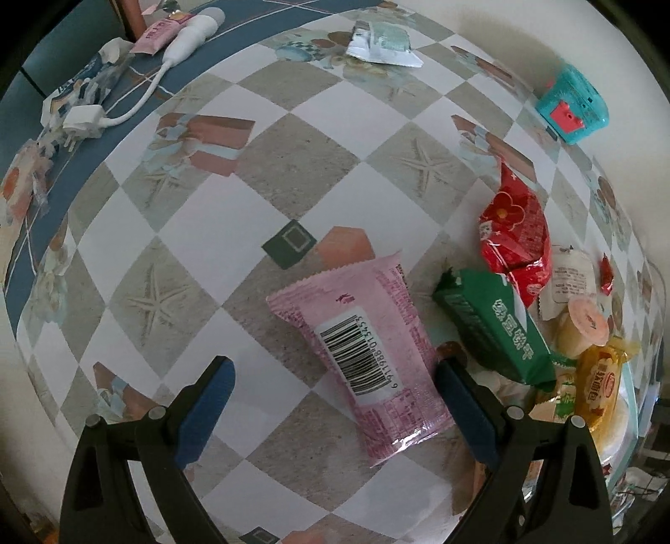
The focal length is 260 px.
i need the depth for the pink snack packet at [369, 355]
About 10.3 centimetres
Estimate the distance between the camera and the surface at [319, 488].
About 12.0 centimetres
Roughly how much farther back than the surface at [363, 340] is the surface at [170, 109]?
About 4.0 centimetres
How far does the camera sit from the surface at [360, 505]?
About 12.0 centimetres
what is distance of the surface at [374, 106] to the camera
About 15.7 centimetres
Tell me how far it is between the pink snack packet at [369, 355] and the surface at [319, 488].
About 9.8 centimetres
